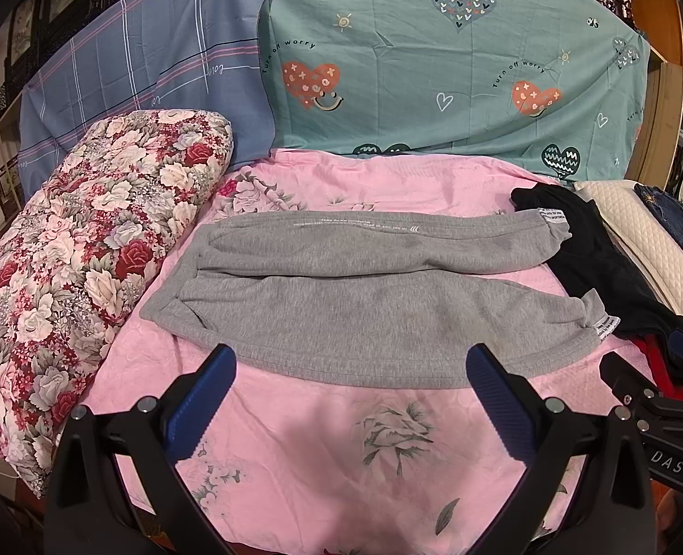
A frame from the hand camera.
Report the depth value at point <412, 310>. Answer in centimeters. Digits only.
35.4
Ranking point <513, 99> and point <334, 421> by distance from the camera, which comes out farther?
point <513, 99>
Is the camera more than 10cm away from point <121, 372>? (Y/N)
Y.
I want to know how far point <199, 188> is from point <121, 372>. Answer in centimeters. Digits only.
37.6
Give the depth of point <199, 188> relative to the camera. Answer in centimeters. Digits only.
49.8
